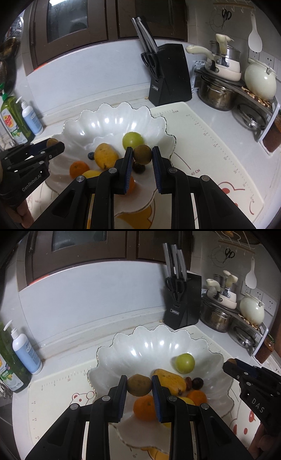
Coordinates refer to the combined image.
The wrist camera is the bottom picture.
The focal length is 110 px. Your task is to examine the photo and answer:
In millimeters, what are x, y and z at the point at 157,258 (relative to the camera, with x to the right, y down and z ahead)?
(77, -395, 336)

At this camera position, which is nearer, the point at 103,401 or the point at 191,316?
the point at 103,401

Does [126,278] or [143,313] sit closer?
[126,278]

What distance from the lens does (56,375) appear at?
23.2cm

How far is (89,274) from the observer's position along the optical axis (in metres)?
0.225

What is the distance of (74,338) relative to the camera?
304 mm

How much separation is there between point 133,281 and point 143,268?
6.1cm

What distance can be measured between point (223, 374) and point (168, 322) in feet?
0.989

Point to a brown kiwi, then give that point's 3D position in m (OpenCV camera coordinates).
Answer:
(139, 384), at (0.000, 0.034, 0.106)

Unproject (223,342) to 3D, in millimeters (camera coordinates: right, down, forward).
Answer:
(373, -36, 373)

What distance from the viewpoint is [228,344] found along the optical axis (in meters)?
0.363

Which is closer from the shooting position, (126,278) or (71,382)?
(71,382)

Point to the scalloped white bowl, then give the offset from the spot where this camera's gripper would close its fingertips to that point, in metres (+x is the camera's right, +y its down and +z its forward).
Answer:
(140, 343), offset (0.004, -0.052, 0.143)

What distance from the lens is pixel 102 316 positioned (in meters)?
0.333

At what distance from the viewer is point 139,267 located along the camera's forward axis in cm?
28.0

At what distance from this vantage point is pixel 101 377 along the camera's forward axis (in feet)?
0.625

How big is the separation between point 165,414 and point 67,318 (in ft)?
1.126

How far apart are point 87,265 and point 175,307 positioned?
1.093 ft

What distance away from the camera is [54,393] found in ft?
0.634
